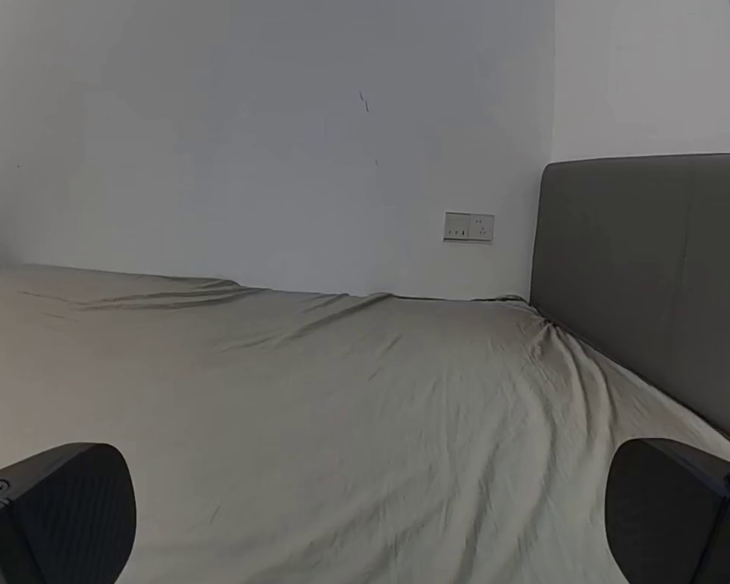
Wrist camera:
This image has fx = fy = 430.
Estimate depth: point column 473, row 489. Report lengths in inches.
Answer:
20.7in
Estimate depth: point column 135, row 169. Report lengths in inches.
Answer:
51.8in
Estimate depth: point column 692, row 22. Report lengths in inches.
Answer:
24.5in
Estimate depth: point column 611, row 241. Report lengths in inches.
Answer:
37.1in
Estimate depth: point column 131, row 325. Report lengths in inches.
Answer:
38.1in
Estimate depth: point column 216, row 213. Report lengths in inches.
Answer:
54.0in
